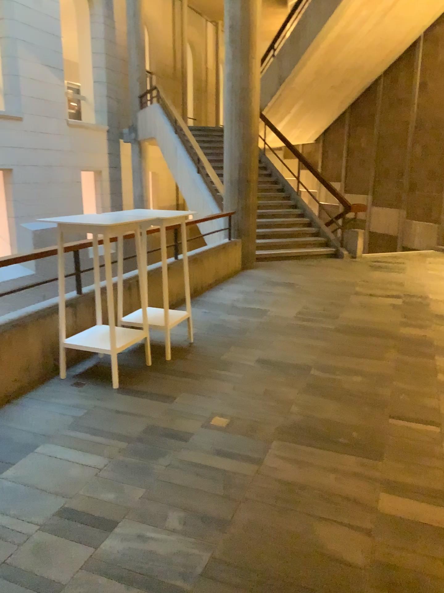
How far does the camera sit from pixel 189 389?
3504mm

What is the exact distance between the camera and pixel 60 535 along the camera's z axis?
6.85 feet

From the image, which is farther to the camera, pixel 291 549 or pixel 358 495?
pixel 358 495

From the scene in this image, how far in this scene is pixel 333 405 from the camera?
10.8ft

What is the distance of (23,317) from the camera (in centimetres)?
346

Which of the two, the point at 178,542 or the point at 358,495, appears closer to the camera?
the point at 178,542

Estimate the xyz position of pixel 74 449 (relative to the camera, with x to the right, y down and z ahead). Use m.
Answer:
(-0.82, 0.88, 2.73)

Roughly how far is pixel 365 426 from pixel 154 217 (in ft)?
6.56

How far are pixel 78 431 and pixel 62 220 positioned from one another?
1341mm

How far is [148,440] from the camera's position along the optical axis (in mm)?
2836

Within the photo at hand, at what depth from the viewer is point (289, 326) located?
16.0 feet

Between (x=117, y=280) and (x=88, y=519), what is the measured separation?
2060mm

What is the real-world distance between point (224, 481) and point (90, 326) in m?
2.11

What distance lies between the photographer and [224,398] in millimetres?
3369

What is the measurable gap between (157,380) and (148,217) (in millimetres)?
1190

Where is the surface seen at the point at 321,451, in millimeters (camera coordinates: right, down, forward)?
(556, 895, 2719)

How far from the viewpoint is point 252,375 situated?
3.75 metres

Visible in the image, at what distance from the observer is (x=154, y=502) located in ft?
7.52

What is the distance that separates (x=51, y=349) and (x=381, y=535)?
2.63m

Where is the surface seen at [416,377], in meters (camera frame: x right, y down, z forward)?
(1.48, 0.66, 3.73)
